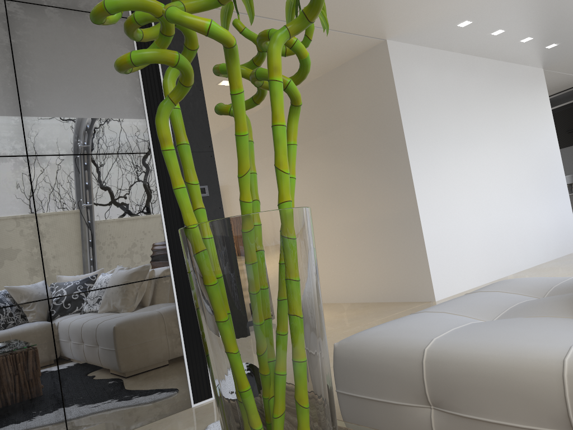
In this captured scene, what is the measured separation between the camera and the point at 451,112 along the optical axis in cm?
605

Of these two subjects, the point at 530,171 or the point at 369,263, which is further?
the point at 530,171

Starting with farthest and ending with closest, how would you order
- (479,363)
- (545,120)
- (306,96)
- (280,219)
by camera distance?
(545,120) > (306,96) > (479,363) > (280,219)

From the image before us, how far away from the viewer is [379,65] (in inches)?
220

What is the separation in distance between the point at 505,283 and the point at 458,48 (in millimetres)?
4488

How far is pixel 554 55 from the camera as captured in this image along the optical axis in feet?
23.7

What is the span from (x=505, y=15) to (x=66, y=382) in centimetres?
541

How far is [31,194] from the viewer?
8.72ft

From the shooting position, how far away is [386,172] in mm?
5643

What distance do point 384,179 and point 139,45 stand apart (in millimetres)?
3313

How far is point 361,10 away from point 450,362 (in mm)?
3862

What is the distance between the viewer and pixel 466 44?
239 inches

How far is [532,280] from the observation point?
2496mm

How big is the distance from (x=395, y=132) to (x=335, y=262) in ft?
6.21

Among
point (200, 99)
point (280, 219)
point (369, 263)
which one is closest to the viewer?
point (280, 219)

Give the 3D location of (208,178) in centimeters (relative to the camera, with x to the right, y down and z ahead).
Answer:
(-53, -24, 334)

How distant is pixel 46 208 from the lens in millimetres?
2693

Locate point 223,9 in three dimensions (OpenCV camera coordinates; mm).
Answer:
(-126, -412, 995)

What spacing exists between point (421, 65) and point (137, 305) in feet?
14.5

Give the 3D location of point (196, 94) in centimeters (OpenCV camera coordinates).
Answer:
(-61, -82, 338)

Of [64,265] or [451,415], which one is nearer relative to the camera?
[451,415]

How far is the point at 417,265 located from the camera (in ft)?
17.9

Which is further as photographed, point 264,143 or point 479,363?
point 264,143
